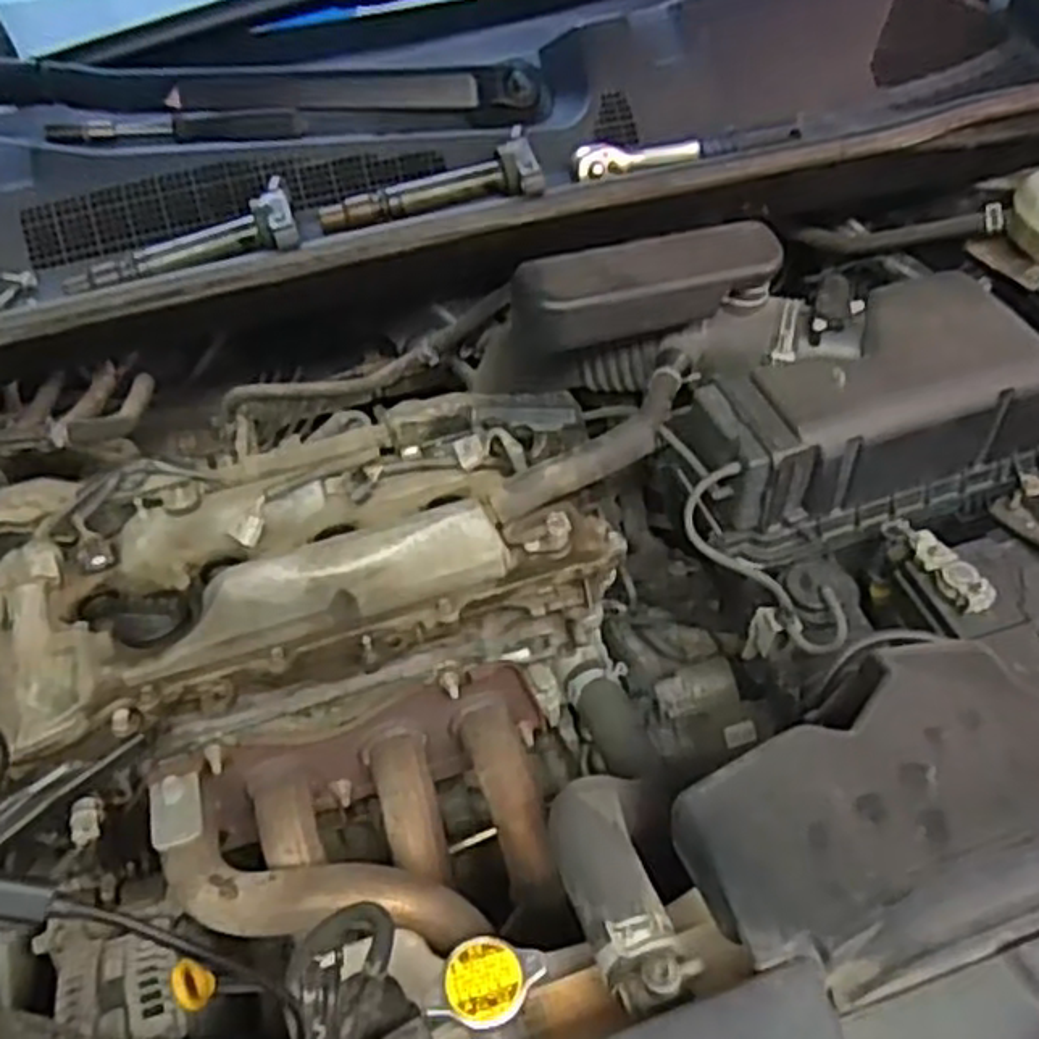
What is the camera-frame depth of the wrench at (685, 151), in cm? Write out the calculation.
Opposite edges: (571, 166), (797, 122)
Real span parallel to the image plane ≈ 18.0 cm
Apparent span = √((797 - 571)² + (166 - 122)²) = 230 px
Focal length ≈ 1000 px
Depth = focal length · real span / apparent span = 1000 · 18.0 / 230 = 78.3 cm
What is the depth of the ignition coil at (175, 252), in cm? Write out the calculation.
Opposite edges: (67, 292), (286, 186)
Real span parallel to the image plane ≈ 17.4 cm
Apparent span = √((286 - 67)² + (292 - 186)²) = 243 px
Depth = focal length · real span / apparent span = 1000 · 17.4 / 243 = 71.6 cm
